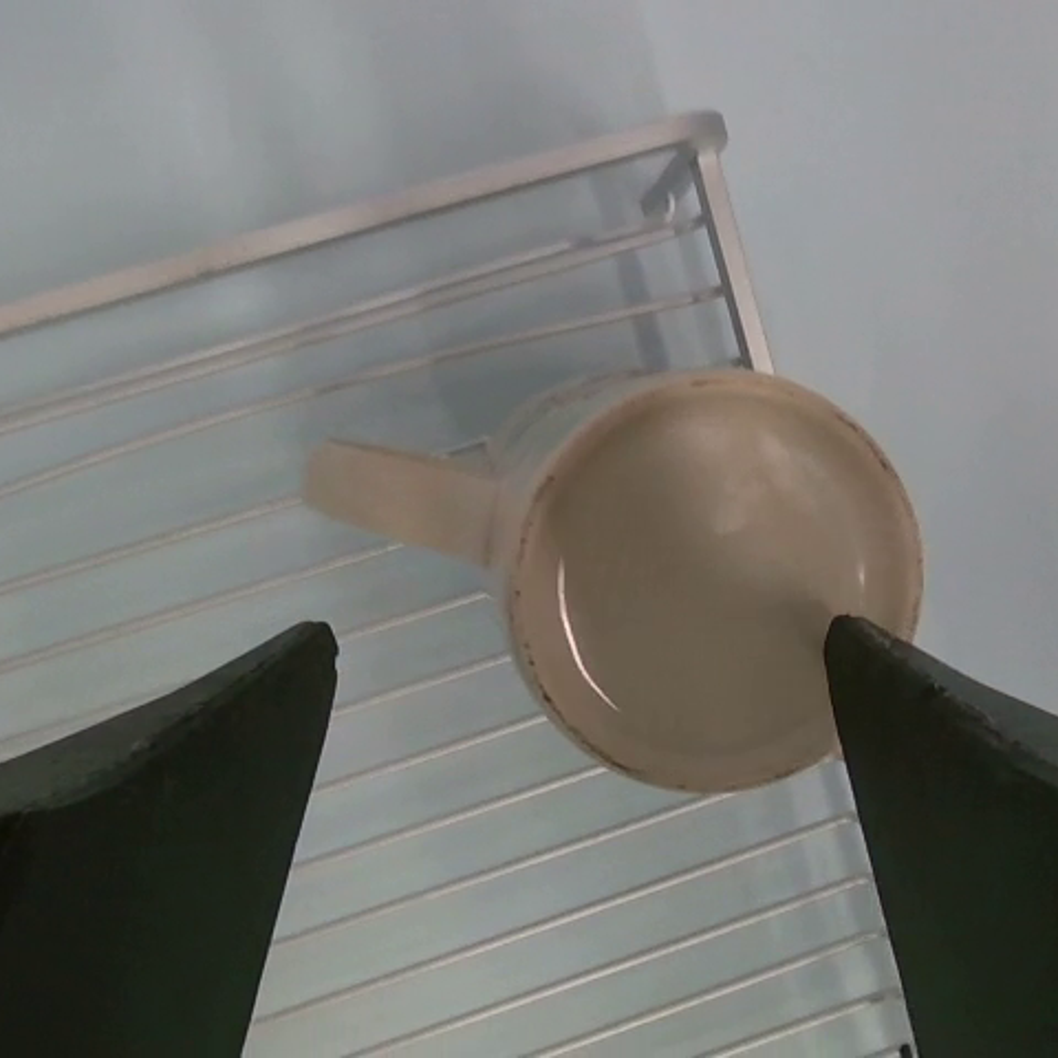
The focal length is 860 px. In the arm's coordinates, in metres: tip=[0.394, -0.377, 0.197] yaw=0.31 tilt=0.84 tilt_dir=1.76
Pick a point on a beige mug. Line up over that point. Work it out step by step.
Beige mug: at (677, 527)
Spot straight below the gripper: (578, 637)
Error right in the image ~ 0.017 m
Error up in the image ~ 0.019 m
Image right, in the arm's axes = (cos(yaw), sin(yaw)) = (cos(0.31), sin(0.31)) = (0.952, 0.305)
Image up, in the arm's axes = (-sin(yaw), cos(yaw)) = (-0.305, 0.952)
Move = error right * image right + error up * image up = 0.017 * (0.952, 0.305) + 0.019 * (-0.305, 0.952) = (0.010, 0.023) m
Target = tip + move = (0.394, -0.377) + (0.010, 0.023) = (0.404, -0.354) m
Length of the move = sqrt(0.010**2 + 0.023**2) = 0.025 m
Lined up already (within 0.02 m)? 0.025 >= 0.02, so no
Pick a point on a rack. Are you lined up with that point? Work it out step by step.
Rack: at (93, 530)
Spot straight below the gripper: (578, 637)
Error right in the image ~ -0.154 m
Error up in the image ~ 0.014 m
Image right, in the arm's axes = (cos(yaw), sin(yaw)) = (cos(0.31), sin(0.31)) = (0.952, 0.305)
Image up, in the arm's axes = (-sin(yaw), cos(yaw)) = (-0.305, 0.952)
Move = error right * image right + error up * image up = -0.154 * (0.952, 0.305) + 0.014 * (-0.305, 0.952) = (-0.151, -0.034) m
Target = tip + move = (0.394, -0.377) + (-0.151, -0.034) = (0.243, -0.411) m
Length of the move = sqrt((-0.151)**2 + (-0.034)**2) = 0.155 m
Lined up (within 0.02 m)? 0.155 >= 0.02, so no
